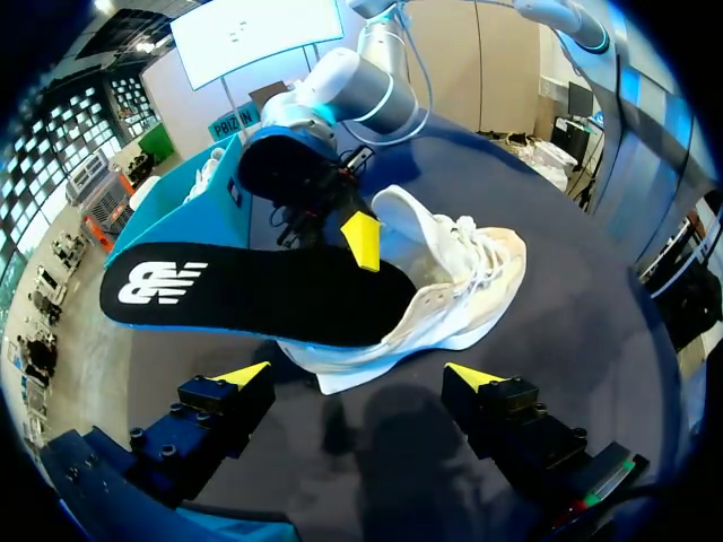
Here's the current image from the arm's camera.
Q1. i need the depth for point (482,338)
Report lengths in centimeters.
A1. 23.3

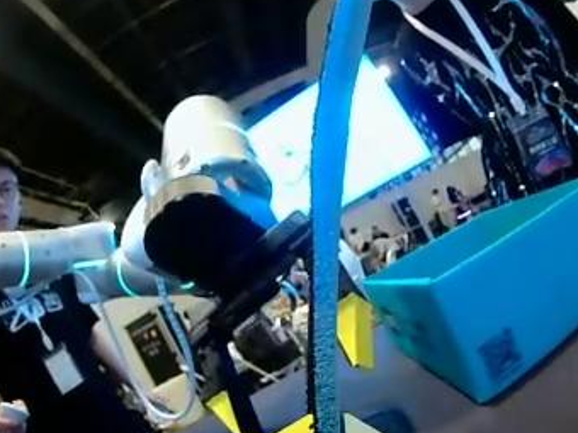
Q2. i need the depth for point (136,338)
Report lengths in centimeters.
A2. 465.6

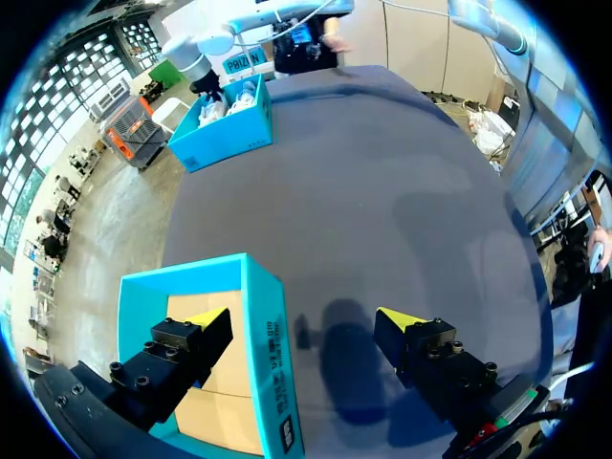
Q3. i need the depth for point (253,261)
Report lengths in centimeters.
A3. 25.7

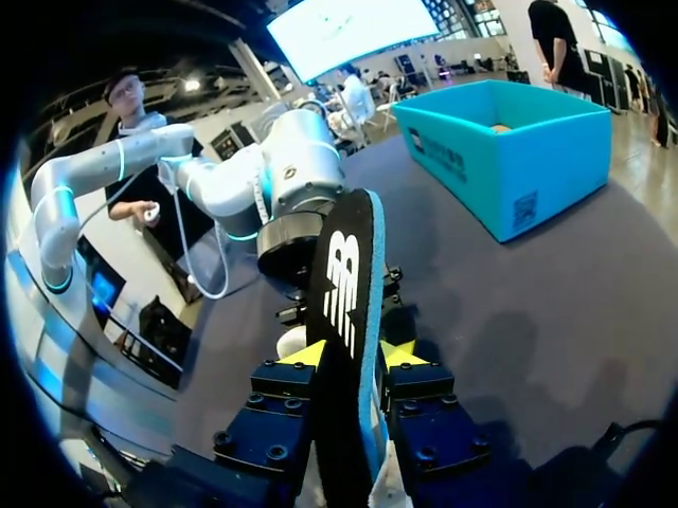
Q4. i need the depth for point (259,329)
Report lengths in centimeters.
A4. 32.8

